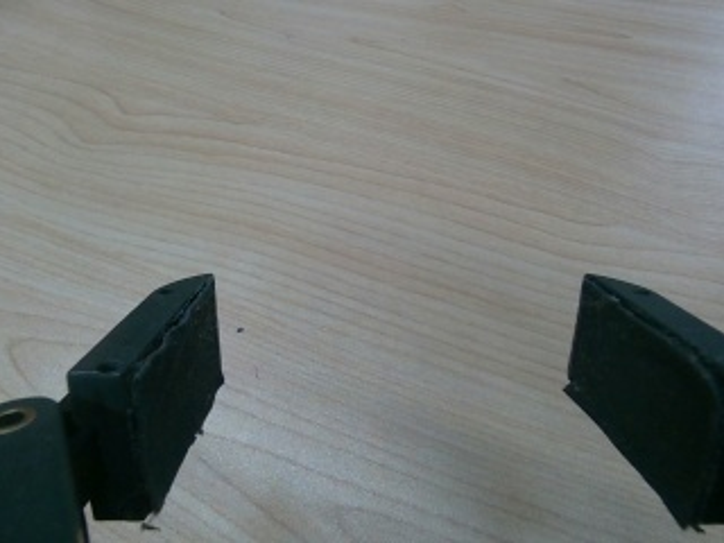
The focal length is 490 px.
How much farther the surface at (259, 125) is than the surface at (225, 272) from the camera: 5.3 centimeters.
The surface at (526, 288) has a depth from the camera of 16.4 centimeters.
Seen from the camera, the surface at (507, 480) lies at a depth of 12.7 centimeters.
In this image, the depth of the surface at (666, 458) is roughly 7.5 centimeters.
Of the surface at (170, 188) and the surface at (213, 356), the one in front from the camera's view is the surface at (213, 356).
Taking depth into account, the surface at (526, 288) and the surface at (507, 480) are 6.3 centimeters apart.
